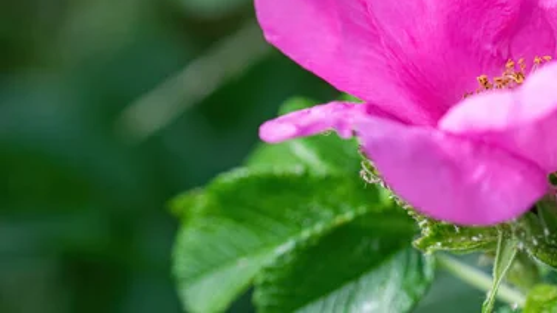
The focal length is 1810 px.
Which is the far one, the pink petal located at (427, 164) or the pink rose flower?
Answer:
the pink rose flower
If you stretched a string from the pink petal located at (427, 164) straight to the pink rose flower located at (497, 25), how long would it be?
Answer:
My estimate is 54 mm.
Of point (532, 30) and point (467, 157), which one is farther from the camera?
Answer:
That's point (532, 30).
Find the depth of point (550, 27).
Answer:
306 mm from the camera.
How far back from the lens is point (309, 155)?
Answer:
Approximately 351 mm.
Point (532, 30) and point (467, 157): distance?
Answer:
Roughly 51 mm in a straight line.
